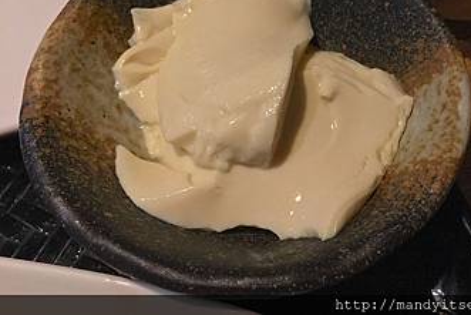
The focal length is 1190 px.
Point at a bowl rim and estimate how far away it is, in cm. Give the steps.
Pixel: (241, 280)
Endpoints: (100, 258), (429, 6)
Size in pixels = sqrt((429 - 100)^2 + (258 - 6)^2) = 414 px
Physical size: about 11.4 cm
Depth = focal length * physical size / size in pixels = 1190 * 11.4 / 414 = 32.8 cm
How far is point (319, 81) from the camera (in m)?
0.38
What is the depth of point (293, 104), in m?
0.37
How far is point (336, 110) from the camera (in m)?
0.37
